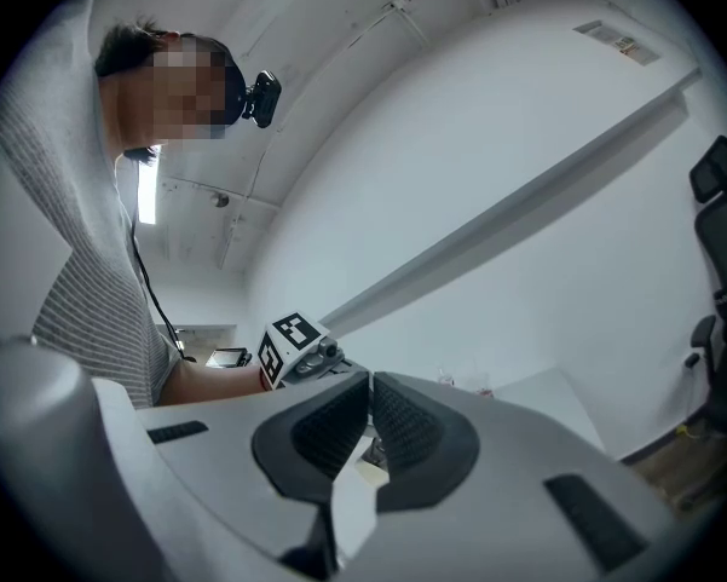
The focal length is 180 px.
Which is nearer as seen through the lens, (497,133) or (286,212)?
(497,133)

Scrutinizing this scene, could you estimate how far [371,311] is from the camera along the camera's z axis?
3.802 feet

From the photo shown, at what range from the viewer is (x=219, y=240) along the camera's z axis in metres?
2.374

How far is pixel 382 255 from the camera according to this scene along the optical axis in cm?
100.7

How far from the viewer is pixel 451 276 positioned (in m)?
0.842

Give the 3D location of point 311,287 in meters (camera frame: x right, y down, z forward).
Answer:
(-0.427, -0.029, 1.471)

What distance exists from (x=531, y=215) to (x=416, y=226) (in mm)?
551

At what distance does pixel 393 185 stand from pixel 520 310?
931mm

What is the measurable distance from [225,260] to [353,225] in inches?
105.06

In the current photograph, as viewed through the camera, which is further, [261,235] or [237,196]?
[261,235]

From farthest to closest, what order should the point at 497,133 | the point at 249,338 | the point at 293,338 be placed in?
the point at 249,338 → the point at 497,133 → the point at 293,338

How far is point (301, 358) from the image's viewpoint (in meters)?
0.218

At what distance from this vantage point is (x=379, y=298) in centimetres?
112.4

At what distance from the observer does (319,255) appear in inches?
55.92

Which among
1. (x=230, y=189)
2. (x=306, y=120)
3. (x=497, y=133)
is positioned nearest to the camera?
(x=497, y=133)

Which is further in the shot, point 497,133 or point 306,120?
point 306,120

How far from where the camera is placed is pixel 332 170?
4.660ft

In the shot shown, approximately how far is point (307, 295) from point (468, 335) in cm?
122.0

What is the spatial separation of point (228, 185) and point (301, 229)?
44.29 inches

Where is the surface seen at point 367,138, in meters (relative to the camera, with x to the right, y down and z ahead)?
(0.023, -1.175, 1.158)

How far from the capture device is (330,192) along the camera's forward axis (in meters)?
1.397

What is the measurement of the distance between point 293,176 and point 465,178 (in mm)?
1907

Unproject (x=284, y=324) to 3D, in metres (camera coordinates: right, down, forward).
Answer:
(-0.104, 0.045, 0.231)
